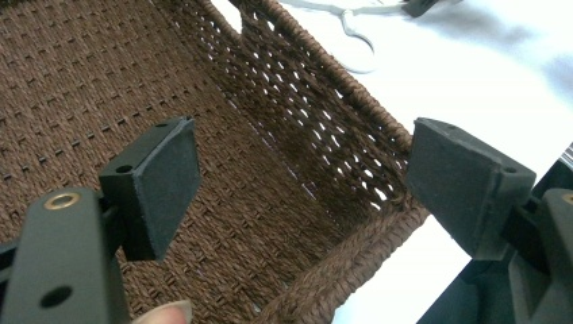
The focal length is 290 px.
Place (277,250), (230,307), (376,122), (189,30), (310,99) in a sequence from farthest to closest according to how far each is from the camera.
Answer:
(189,30) → (277,250) → (230,307) → (310,99) → (376,122)

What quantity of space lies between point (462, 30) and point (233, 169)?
13.62 inches

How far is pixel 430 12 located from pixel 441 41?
0.050 meters

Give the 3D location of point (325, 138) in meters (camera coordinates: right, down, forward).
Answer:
(0.023, -0.015, 0.180)

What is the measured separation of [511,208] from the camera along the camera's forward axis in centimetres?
7.1

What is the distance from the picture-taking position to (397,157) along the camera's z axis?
0.136 metres

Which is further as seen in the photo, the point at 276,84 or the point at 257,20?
the point at 276,84

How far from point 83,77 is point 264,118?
162 mm

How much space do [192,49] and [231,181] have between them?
13.9 centimetres

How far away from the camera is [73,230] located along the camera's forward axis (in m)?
0.062

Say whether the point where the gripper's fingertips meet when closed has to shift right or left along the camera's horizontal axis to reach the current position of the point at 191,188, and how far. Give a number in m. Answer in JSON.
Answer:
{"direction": "left", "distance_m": 0.038}

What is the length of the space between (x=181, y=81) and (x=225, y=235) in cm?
14.5

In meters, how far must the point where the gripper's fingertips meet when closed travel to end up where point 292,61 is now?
0.080

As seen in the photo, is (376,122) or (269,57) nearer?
(376,122)

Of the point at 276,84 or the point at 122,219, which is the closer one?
the point at 122,219

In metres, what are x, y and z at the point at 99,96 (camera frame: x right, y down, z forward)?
(-0.158, -0.055, 0.245)

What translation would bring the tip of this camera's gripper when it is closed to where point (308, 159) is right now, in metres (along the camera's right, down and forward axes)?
(0.011, 0.003, 0.106)

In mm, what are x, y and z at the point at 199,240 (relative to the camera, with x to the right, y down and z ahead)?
(-62, 56, 208)

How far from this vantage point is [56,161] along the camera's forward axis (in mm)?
216

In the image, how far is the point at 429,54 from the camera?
13.37 inches

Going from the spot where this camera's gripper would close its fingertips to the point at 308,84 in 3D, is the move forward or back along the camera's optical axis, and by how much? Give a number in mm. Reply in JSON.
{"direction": "forward", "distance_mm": 59}

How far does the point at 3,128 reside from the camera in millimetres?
220

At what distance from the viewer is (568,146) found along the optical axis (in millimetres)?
316

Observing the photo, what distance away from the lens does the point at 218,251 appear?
0.207 m

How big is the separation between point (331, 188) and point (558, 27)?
45.9cm

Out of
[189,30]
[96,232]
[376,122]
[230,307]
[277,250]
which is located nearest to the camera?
[96,232]

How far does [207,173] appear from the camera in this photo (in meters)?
0.232
